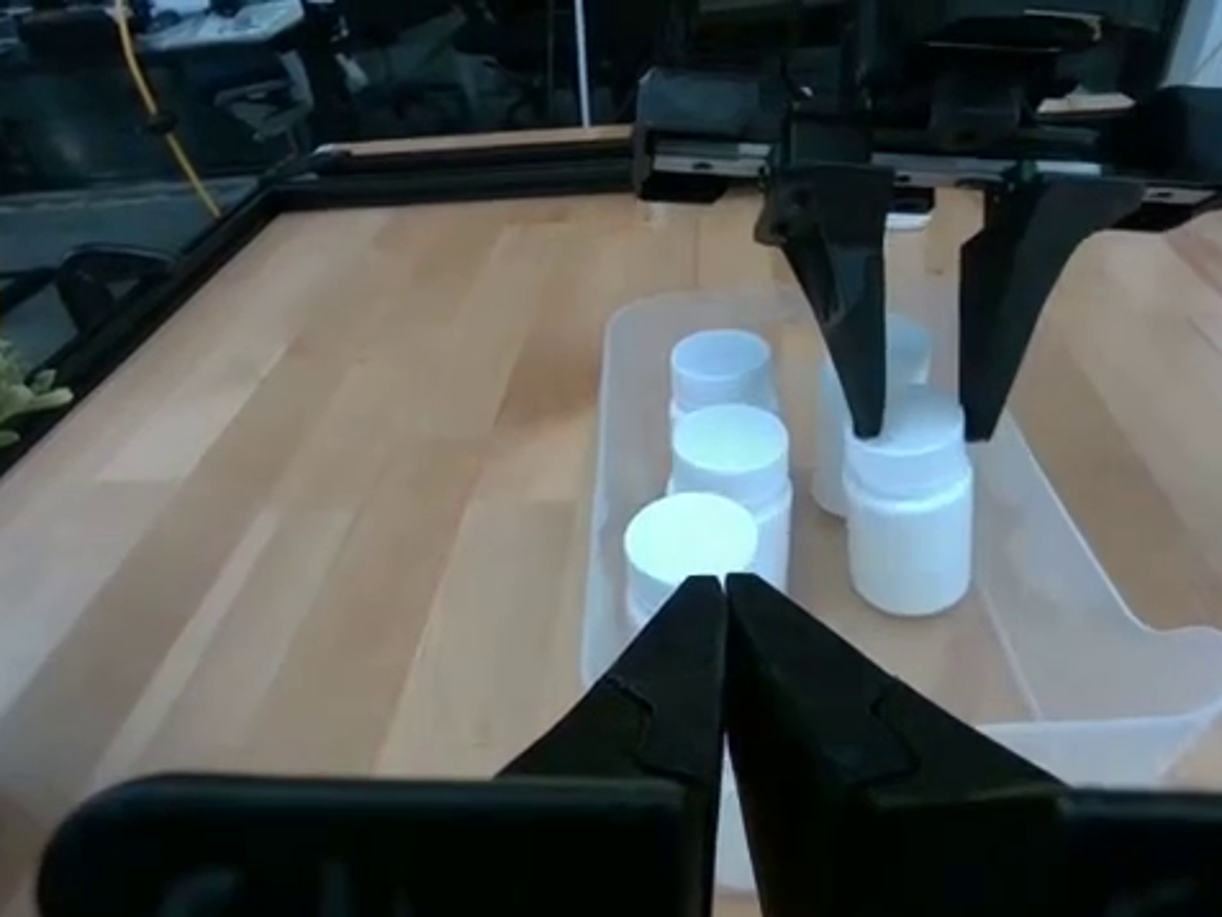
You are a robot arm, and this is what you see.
Ignore everything else; how wide is the bottle located at (x=910, y=479) in cm?
3.9 centimeters.
How long is the bottle located at (x=910, y=479) in actual size in cm?
8.0 centimeters.
Camera distance of the bottle located at (x=910, y=479) in cm?
26.0 centimeters.
